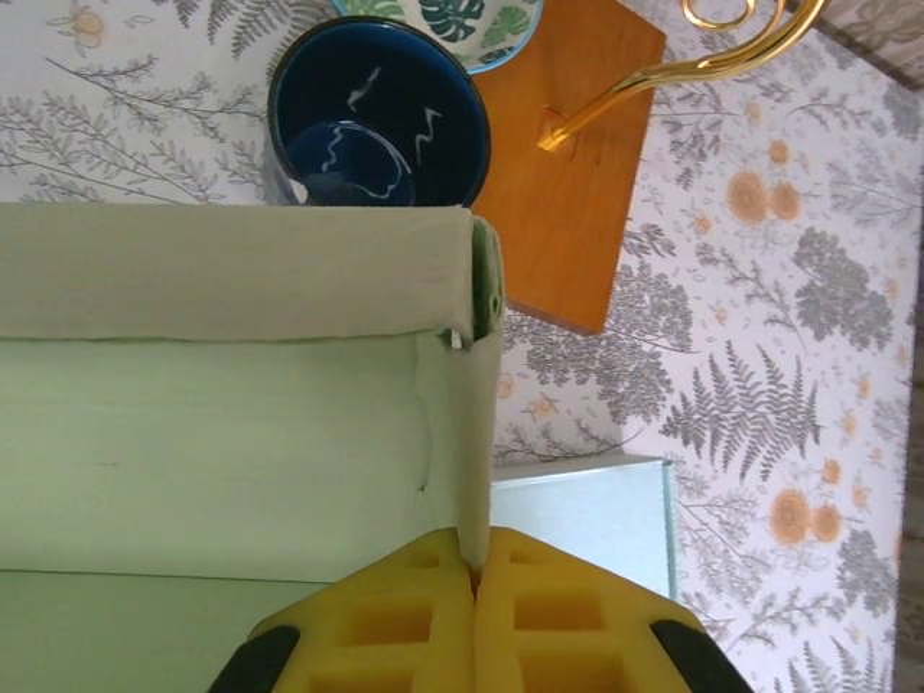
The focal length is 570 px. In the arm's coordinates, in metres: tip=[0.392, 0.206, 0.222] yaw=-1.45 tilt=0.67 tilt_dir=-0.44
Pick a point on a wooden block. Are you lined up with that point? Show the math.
Wooden block: pixel (556, 208)
Spot straight below the gripper: (389, 511)
Gap right in the image ≈ 0.136 m
Gap up in the image ≈ 0.142 m
Image right, in the arm's axes = (cos(yaw), sin(yaw)) = (cos(-1.45), sin(-1.45)) = (0.121, -0.993)
Image up, in the arm's axes = (-sin(yaw), cos(yaw)) = (0.993, 0.121)
Move = gap right · image right + gap up · image up = 0.136 · (0.121, -0.993) + 0.142 · (0.993, 0.121) = (0.157, -0.118) m
Target = tip + move = (0.392, 0.206) + (0.157, -0.118) = (0.549, 0.088) m
Length of the move = √(0.157² + (-0.118)²) = 0.196 m
Lined up (within 0.02 m)? 0.196 ≥ 0.02, so no
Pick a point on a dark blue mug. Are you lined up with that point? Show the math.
Dark blue mug: pixel (377, 114)
Spot straight below the gripper: (389, 511)
Gap right in the image ≈ 0.026 m (measured parallel to the ground, though from here the point appears left of the landing spot)
Gap up in the image ≈ 0.169 m
Image right, in the arm's axes = (cos(yaw), sin(yaw)) = (cos(-1.45), sin(-1.45)) = (0.121, -0.993)
Image up, in the arm's axes = (-sin(yaw), cos(yaw)) = (0.993, 0.121)
Move = gap right · image right + gap up · image up = 0.026 · (0.121, -0.993) + 0.169 · (0.993, 0.121) = (0.171, -0.005) m
Target = tip + move = (0.392, 0.206) + (0.171, -0.005) = (0.563, 0.201) m
Length of the move = √(0.171² + (-0.005)²) = 0.171 m
Lined up (within 0.02 m)? 0.171 ≥ 0.02, so no
